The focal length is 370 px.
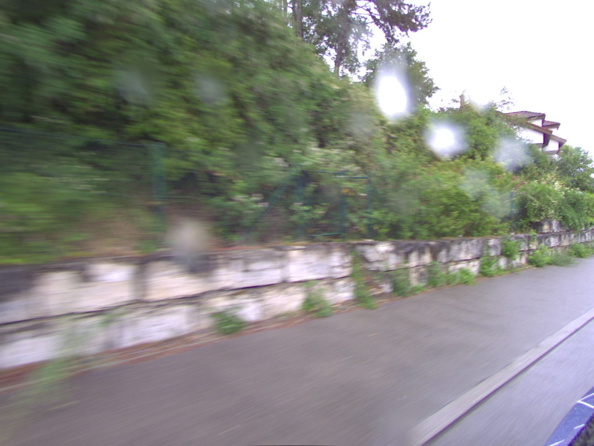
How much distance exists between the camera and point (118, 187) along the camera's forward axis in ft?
16.6

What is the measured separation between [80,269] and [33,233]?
967 millimetres

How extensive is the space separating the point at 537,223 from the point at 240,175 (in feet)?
38.9

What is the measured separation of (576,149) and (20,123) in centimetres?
3392

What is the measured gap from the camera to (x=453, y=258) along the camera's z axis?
8.40 meters

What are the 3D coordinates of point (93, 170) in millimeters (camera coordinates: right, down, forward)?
(-2827, -708, 5089)

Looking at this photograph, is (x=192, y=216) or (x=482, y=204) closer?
(x=192, y=216)

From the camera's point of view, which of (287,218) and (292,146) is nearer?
(287,218)

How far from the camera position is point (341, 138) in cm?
829

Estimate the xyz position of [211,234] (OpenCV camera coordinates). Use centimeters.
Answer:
(-131, 17, 564)

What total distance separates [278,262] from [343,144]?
417 cm

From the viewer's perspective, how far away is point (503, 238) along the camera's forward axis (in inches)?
399

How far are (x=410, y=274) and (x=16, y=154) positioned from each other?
6406 mm

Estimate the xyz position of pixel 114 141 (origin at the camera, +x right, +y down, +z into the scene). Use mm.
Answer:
(-2757, -1180, 5514)

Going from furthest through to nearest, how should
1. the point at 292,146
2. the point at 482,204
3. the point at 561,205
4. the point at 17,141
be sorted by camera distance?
the point at 561,205 > the point at 482,204 > the point at 292,146 > the point at 17,141

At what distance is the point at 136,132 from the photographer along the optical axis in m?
5.15

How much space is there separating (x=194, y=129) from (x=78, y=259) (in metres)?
2.71

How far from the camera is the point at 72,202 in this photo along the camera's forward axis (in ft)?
14.6

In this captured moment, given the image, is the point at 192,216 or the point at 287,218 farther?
the point at 287,218

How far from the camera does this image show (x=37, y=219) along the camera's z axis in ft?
13.5

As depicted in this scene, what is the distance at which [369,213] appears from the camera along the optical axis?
286 inches

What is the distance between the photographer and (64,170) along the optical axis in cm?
472

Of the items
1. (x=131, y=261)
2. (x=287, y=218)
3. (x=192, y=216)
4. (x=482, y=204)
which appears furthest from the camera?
(x=482, y=204)
